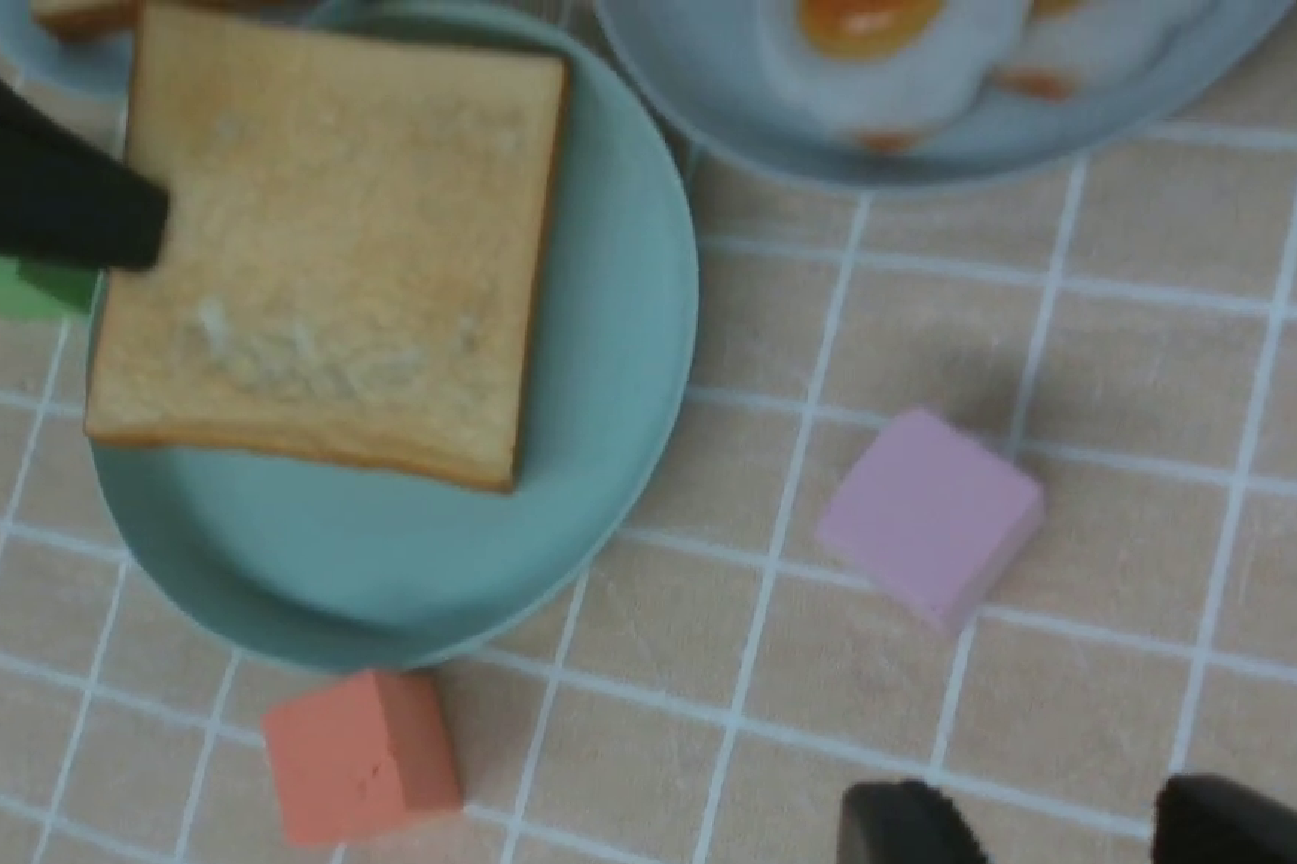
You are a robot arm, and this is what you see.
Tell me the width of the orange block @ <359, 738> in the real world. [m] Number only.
0.046
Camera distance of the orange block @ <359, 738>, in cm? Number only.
33.4
